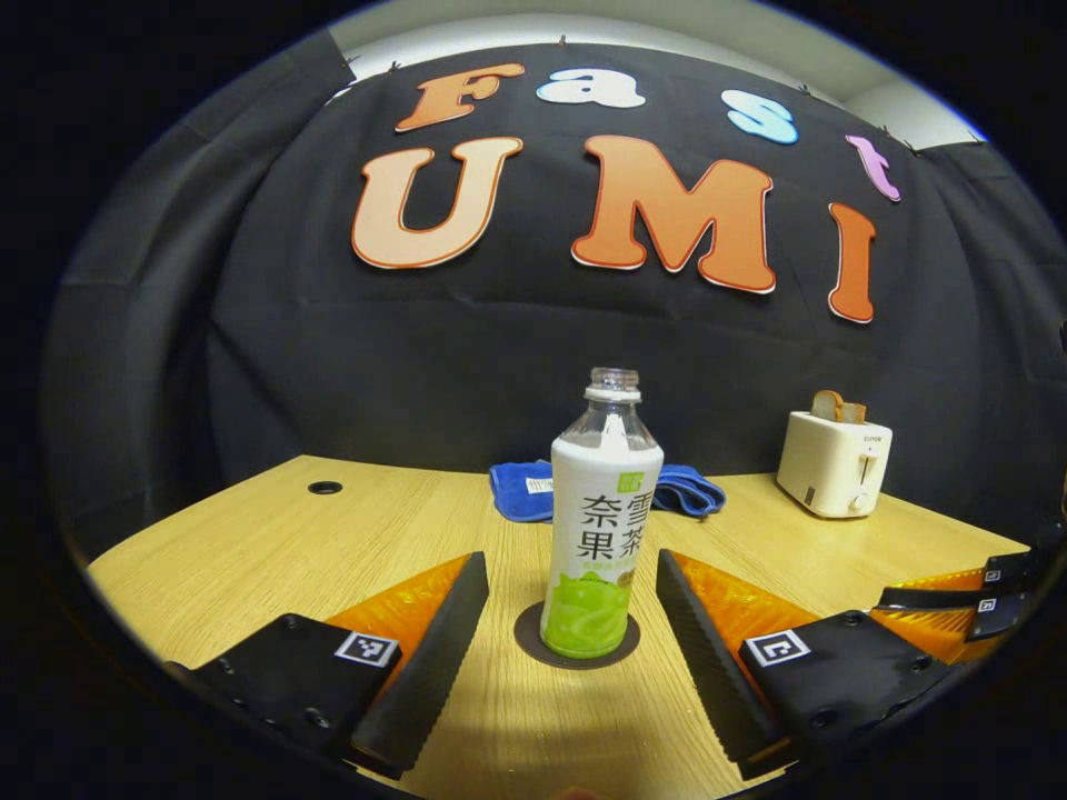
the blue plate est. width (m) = Not in view
dark round coaster position in the image = column 538, row 650
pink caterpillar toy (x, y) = Not in the image
